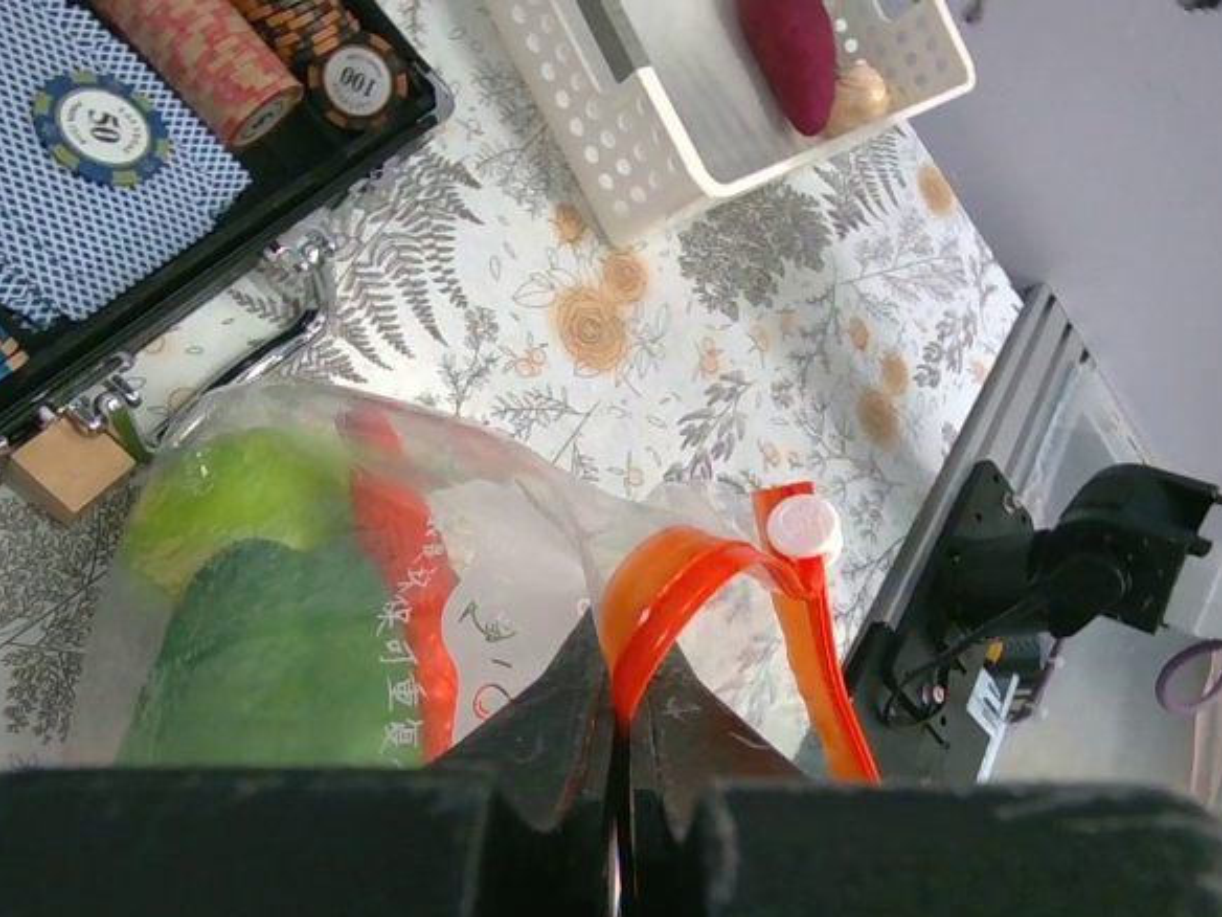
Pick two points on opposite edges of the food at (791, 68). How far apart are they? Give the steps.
Physical size ≈ 4.5 cm
Opposite edges: (760, 68), (835, 68)
Size in the image = 835 − 760 = 75 px
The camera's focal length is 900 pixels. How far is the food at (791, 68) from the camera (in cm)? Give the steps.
Depth = focal length × physical size / size in the image = 900 × 4.5 / 75 = 54.0 cm
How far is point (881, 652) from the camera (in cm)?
53.0
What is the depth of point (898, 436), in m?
0.59
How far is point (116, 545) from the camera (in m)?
0.31
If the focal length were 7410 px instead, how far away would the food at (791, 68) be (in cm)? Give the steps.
Depth = focal length × physical size / size in the image = 7410 × 4.5 / 75 = 444.6 cm
